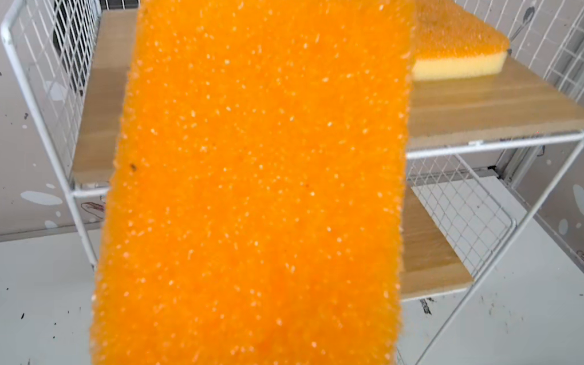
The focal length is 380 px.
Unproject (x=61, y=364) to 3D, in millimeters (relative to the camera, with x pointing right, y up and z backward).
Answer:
(-318, -234, -492)

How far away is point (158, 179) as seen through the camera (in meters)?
0.080

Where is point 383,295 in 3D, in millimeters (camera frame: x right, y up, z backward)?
(18, -22, -85)

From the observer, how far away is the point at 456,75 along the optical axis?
0.876ft

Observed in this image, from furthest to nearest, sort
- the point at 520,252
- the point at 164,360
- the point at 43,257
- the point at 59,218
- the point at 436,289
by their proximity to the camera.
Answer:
the point at 520,252 > the point at 59,218 > the point at 43,257 > the point at 436,289 > the point at 164,360

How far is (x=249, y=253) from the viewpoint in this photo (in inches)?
3.20

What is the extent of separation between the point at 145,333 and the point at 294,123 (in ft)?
0.171

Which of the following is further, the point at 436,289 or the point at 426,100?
the point at 436,289

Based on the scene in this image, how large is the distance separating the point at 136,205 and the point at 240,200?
2.2cm

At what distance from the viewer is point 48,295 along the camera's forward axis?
0.554 meters

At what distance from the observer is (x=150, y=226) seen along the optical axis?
79 millimetres

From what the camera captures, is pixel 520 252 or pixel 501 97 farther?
pixel 520 252

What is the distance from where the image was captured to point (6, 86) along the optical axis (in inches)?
19.39

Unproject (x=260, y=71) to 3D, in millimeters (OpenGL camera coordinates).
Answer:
(-8, 24, -87)

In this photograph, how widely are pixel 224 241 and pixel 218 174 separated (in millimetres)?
14

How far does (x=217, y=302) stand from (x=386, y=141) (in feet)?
0.161

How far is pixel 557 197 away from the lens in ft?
2.717

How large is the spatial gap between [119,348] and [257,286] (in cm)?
3.1

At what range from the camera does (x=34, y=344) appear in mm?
502

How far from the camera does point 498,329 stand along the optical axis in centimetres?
62.8

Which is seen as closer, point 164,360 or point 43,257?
point 164,360

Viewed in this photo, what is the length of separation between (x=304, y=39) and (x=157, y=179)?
0.147 ft

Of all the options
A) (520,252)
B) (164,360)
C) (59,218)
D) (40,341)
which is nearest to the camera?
(164,360)
